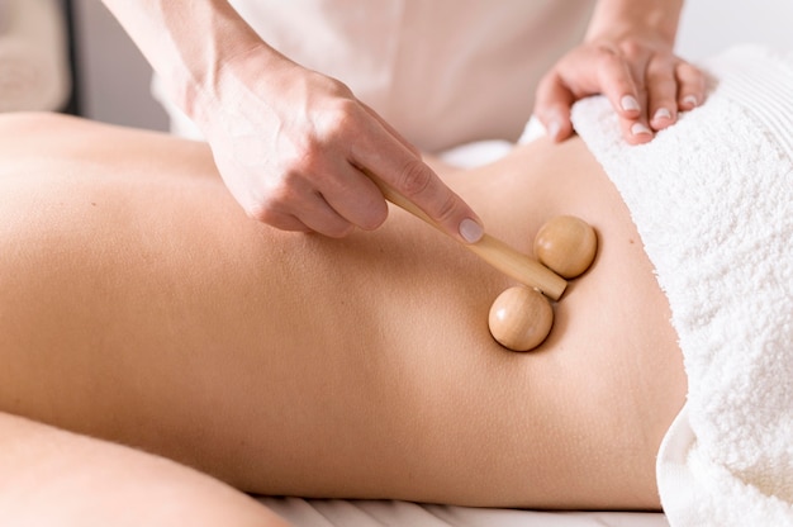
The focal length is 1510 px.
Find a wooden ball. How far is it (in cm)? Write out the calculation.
Location: (521, 318)
Edge pixels: (499, 342), (541, 293)
Apparent size = √((541 − 499)² + (342 − 293)²) = 65 px
Actual size ≈ 3.6 cm
Distance = focal length × actual size ÷ apparent size = 1510 × 3.6 ÷ 65 = 83.6 cm
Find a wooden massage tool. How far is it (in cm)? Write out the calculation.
Location: (533, 275)
Edge pixels: (366, 171), (561, 293)
Apparent size = √((561 − 366)² + (293 − 171)²) = 230 px
Actual size ≈ 13.0 cm
Distance = focal length × actual size ÷ apparent size = 1510 × 13.0 ÷ 230 = 85.3 cm
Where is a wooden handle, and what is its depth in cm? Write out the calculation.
Location: (492, 251)
Edge pixels: (367, 172), (563, 292)
Apparent size = √((563 − 367)² + (292 − 172)²) = 230 px
Actual size ≈ 13.0 cm
Distance = focal length × actual size ÷ apparent size = 1510 × 13.0 ÷ 230 = 85.3 cm
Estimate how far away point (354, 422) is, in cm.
83.8
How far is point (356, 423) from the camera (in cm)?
83.8
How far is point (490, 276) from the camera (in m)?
0.88
